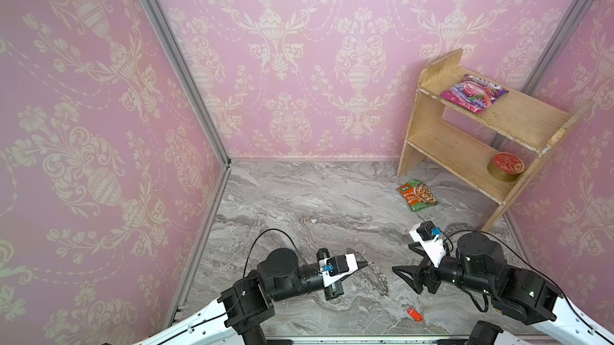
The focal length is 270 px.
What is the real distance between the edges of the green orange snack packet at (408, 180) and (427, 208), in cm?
14.4
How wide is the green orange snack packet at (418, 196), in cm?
12.5
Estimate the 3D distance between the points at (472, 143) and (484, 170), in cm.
14.1
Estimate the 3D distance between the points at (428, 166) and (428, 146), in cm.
24.5
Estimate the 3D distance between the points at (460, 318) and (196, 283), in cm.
82.9
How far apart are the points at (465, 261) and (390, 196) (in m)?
0.616
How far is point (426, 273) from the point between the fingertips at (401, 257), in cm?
10.9
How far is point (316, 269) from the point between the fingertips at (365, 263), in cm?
11.8
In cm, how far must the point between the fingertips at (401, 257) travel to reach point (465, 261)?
18.7
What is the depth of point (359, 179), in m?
1.168
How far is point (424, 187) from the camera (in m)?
1.125
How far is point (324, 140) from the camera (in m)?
1.192
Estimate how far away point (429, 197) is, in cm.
109.1
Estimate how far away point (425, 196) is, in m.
1.092
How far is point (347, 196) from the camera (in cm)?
110.7
